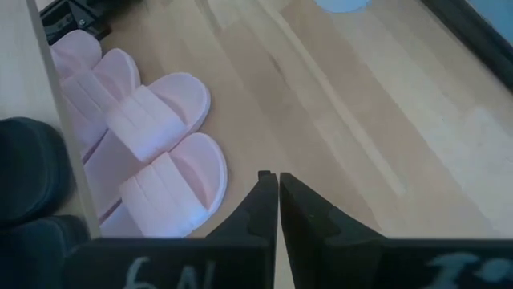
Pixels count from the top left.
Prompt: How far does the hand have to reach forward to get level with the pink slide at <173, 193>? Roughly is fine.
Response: 7 inches

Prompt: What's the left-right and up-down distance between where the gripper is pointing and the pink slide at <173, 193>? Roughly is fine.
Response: left: 4 inches, down: 4 inches

